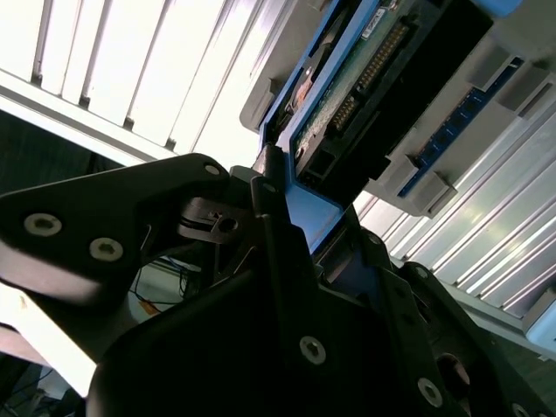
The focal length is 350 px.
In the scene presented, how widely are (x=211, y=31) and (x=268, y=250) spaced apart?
0.238 metres

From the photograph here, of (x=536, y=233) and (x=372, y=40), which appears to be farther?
(x=536, y=233)

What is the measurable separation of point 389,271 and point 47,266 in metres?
0.090

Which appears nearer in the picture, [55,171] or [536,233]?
[536,233]

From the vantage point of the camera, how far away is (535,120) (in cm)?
30.1

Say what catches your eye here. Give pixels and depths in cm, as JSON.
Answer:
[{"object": "disk", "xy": [365, 78], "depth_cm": 11.7}]

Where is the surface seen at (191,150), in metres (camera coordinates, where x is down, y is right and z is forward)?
(-0.054, -0.080, 0.322)

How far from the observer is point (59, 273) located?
65 millimetres

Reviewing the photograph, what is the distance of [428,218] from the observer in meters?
0.358

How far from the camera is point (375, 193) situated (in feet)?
1.094

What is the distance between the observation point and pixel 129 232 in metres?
0.077

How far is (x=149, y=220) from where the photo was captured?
0.094m

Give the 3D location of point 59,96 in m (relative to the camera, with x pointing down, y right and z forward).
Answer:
(-0.097, -0.190, 0.296)

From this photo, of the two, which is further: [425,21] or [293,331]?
[425,21]

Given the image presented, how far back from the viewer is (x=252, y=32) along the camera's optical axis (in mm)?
266

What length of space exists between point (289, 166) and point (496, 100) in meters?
0.235

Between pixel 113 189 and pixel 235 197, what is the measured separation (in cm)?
3.9

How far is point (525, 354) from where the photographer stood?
1.794m
